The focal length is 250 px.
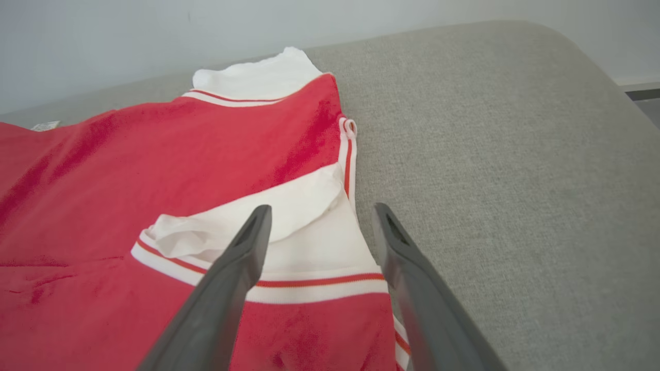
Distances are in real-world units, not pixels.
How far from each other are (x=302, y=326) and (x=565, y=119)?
0.846ft

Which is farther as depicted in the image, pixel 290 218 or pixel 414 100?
pixel 414 100

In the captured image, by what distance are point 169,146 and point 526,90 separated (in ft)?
1.059

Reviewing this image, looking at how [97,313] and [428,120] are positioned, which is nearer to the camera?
[97,313]

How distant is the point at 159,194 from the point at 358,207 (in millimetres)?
159

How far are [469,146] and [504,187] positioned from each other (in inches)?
1.61

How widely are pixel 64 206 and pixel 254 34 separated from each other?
15.11 inches

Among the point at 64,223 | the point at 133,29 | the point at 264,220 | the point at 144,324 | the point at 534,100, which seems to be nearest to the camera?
the point at 264,220

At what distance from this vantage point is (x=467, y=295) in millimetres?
146

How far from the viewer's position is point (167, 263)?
0.522 feet

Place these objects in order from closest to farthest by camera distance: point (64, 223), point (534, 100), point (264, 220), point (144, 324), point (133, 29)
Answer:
point (264, 220) → point (144, 324) → point (64, 223) → point (534, 100) → point (133, 29)

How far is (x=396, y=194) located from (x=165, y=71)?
20.75 inches

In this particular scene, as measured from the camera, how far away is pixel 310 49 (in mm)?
294

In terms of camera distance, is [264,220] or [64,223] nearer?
[264,220]

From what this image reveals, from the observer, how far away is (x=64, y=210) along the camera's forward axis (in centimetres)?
19.7

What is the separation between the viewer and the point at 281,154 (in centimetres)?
19.5

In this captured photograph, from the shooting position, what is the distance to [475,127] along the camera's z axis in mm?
202

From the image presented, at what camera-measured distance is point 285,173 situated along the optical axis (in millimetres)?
191

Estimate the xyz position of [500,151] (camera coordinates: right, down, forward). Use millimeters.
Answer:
(129, -39, 189)

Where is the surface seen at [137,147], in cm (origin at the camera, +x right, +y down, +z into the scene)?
(-17.5, -5.0, 22.1)

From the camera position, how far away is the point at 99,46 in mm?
417

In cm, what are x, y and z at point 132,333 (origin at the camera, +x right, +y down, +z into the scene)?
(-12.3, 8.0, 14.8)

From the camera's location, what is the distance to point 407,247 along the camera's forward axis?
0.086 metres
